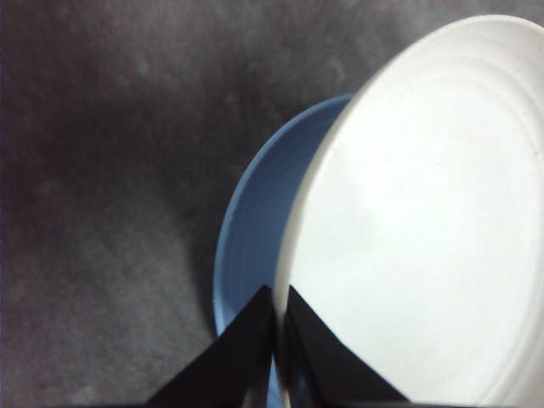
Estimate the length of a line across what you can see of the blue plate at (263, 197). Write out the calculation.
True size ≈ 11.7 cm
Edges: (216, 326), (307, 109)
Size in pixels = √((307 − 216)² + (326 − 109)²) = 235 px
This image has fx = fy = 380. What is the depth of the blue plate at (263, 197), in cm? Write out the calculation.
Distance = focal length × true size / size in pixels = 380 × 11.7 / 235 = 18.9 cm
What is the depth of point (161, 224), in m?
0.184
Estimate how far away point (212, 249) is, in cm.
19.3
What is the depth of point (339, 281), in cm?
13.7
